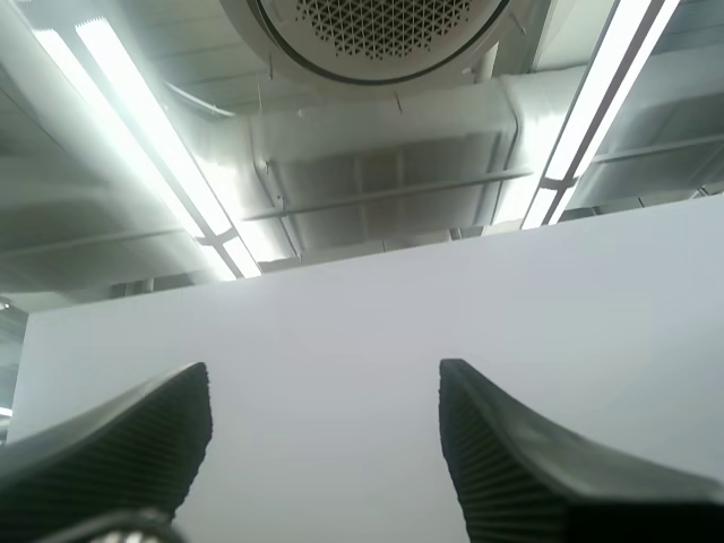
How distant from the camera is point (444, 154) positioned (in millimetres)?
2246

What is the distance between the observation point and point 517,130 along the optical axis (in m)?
2.151

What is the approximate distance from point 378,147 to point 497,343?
1.694 meters

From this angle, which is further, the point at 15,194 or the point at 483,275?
the point at 15,194

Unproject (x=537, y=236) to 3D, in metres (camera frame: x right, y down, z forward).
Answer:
(0.257, -0.051, 0.673)

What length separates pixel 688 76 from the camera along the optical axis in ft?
6.822

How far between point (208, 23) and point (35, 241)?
1.366 meters

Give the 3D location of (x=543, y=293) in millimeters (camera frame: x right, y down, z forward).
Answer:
(248, 33, 629)

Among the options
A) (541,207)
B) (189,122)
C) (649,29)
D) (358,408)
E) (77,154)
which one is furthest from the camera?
(541,207)

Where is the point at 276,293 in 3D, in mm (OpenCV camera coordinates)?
(-144, 36, 679)

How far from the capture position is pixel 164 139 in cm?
146.0

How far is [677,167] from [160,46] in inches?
112.09

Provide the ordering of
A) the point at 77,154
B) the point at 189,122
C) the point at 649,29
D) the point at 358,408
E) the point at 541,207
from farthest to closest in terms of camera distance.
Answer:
the point at 541,207 → the point at 189,122 → the point at 77,154 → the point at 649,29 → the point at 358,408

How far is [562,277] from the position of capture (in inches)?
25.10

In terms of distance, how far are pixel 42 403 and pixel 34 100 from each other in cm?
138.7

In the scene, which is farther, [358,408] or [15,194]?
[15,194]

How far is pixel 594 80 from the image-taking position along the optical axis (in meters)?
1.678

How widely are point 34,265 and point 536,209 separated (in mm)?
2796

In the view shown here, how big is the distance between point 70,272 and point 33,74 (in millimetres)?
1282

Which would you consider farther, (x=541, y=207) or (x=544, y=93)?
(x=541, y=207)

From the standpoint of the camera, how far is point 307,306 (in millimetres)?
663

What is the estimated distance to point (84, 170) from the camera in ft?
6.038

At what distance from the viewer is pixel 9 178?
179.9 cm
